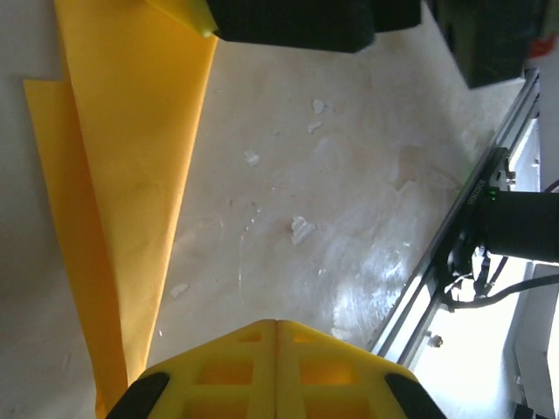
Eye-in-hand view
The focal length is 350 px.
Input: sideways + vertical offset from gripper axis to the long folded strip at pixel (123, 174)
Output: 45mm left, 38mm up.
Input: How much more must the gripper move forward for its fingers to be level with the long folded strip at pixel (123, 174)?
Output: 25mm.
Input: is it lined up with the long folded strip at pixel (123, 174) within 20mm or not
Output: No.
